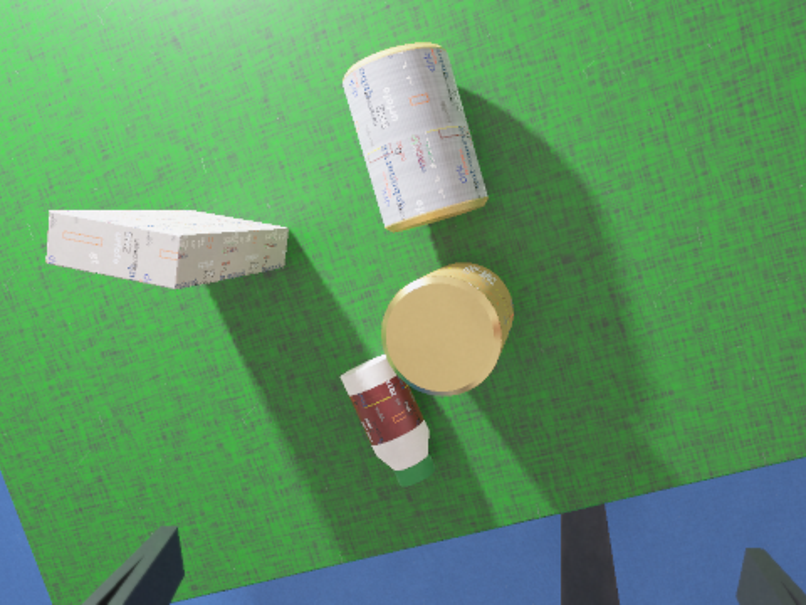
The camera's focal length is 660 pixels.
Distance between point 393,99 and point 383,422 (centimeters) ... 22.4 centimeters
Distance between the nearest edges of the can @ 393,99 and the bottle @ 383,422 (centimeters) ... 9.1 centimeters
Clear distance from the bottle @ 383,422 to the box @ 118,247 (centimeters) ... 9.6 centimeters
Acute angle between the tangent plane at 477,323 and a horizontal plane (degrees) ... 0 degrees
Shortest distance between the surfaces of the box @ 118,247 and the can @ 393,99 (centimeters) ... 8.6 centimeters
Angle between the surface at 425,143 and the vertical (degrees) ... 71 degrees
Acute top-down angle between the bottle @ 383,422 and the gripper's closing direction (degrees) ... 64 degrees
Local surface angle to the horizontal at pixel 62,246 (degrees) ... 0 degrees
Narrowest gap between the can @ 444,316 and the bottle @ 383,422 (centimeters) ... 2.3 centimeters
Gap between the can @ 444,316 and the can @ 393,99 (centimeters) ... 3.4 centimeters
